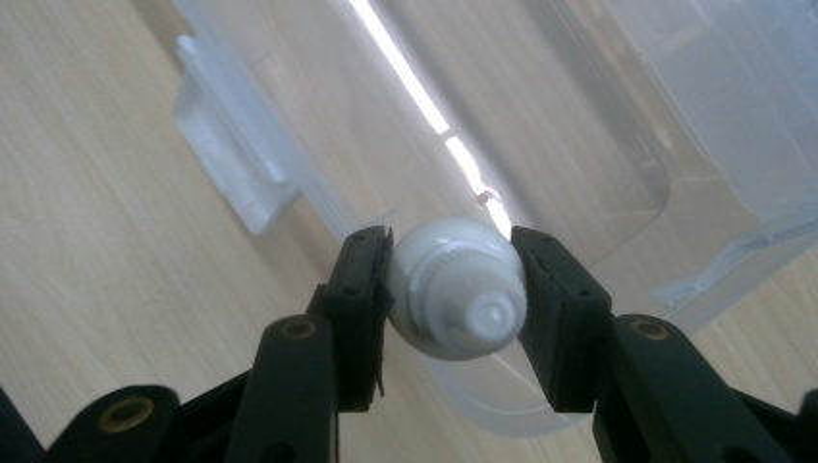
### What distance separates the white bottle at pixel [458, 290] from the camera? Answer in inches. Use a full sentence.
From the viewpoint of this photo, the white bottle at pixel [458, 290] is 3.0 in away.

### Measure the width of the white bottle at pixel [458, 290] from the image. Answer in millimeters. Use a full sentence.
The real width of the white bottle at pixel [458, 290] is roughly 27 mm.

